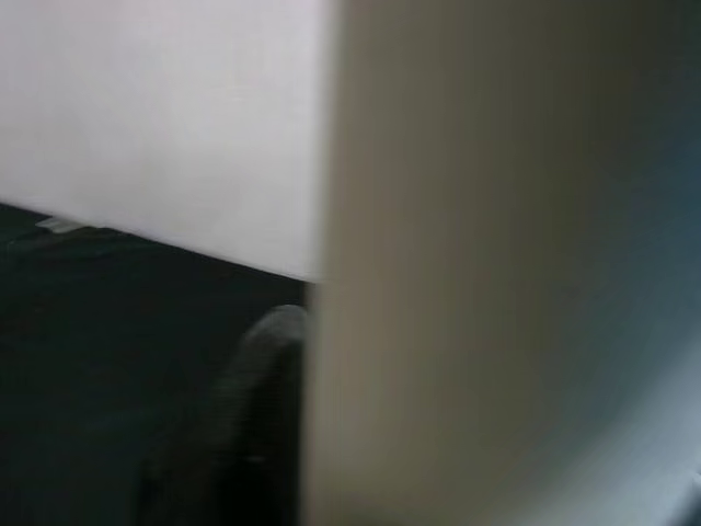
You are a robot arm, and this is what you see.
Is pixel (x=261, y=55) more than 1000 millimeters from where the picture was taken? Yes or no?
no
